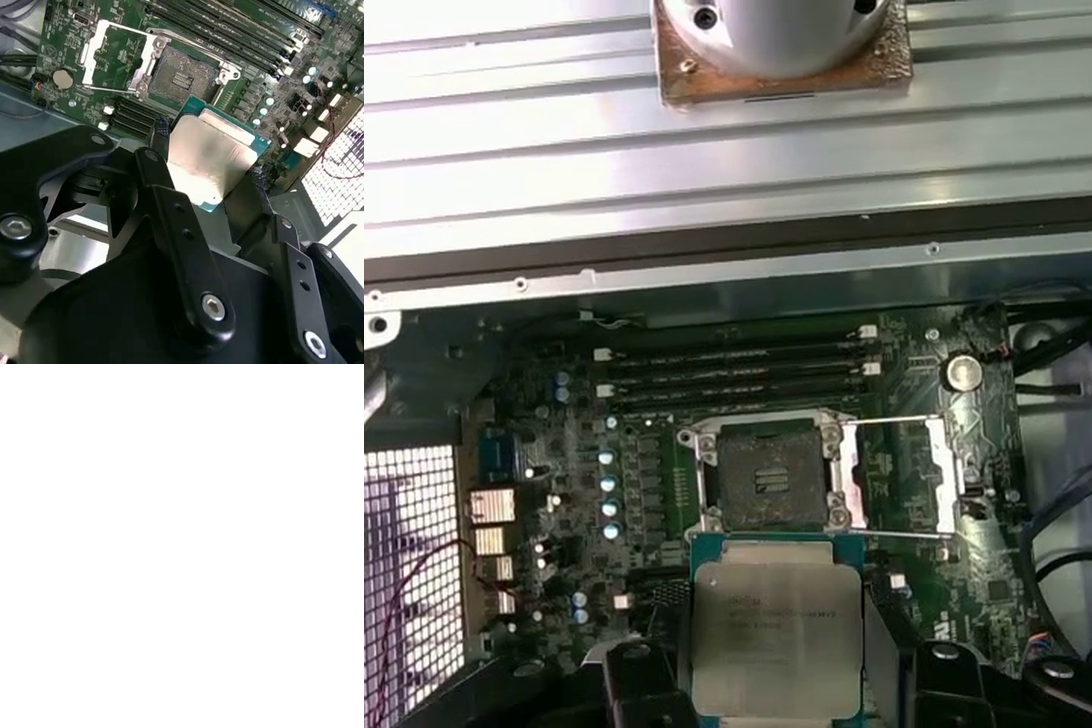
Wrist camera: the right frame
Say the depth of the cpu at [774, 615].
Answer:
0.151 meters.
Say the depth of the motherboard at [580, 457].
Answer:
0.345 meters.
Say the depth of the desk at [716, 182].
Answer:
0.377 meters.
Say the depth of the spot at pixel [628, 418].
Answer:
0.345 meters.
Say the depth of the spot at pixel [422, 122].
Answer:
0.386 meters.
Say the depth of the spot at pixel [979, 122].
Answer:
0.370 meters.
